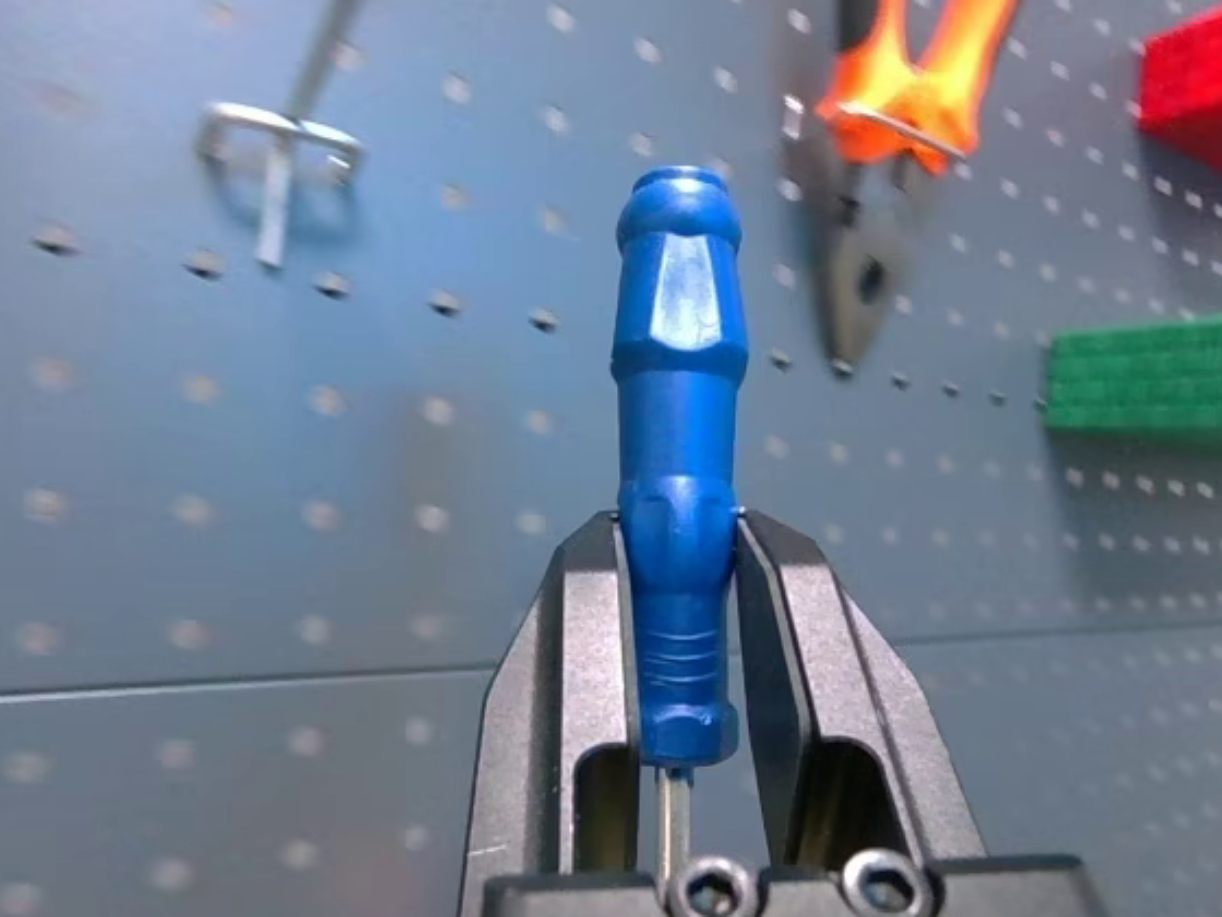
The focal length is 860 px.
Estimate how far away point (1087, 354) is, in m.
0.315
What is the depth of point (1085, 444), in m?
0.338
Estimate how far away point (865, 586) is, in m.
0.274
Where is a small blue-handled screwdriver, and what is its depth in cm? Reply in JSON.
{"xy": [679, 518], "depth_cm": 11.9}
